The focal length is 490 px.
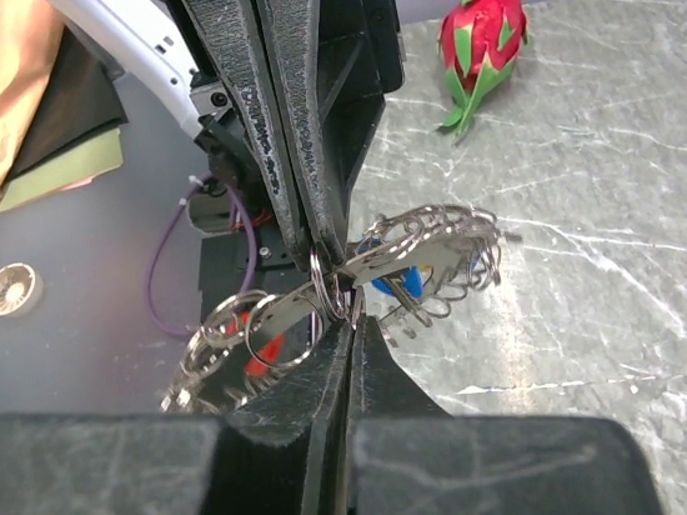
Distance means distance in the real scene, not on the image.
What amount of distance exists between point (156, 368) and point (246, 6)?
0.462 meters

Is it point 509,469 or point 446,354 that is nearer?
point 509,469

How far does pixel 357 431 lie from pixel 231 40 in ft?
0.370

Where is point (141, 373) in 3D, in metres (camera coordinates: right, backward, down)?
(-0.208, -0.516, 0.120)

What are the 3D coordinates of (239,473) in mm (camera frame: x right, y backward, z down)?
(-8, -39, 17)

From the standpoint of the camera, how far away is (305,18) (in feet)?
0.391

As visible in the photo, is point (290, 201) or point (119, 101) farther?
point (119, 101)

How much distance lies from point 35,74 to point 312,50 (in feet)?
2.569

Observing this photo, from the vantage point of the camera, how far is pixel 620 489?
0.096 feet

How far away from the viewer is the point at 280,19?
119 mm

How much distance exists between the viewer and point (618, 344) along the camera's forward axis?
43.3 centimetres

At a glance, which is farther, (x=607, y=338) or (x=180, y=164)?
(x=180, y=164)

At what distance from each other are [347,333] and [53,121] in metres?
0.744

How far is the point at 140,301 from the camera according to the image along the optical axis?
0.556 metres

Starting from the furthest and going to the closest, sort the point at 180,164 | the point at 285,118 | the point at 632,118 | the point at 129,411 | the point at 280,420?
the point at 180,164 → the point at 632,118 → the point at 129,411 → the point at 285,118 → the point at 280,420

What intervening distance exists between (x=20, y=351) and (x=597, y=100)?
71.5cm

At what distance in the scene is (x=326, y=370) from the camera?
0.324 feet

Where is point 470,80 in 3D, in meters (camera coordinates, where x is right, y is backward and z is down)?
(0.141, -0.541, -0.197)

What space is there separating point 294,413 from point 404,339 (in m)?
0.409

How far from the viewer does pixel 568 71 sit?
58.4 centimetres

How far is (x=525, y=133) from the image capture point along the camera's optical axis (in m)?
0.556

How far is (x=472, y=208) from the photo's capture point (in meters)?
0.524

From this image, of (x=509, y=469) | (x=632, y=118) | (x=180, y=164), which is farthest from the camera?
(x=180, y=164)
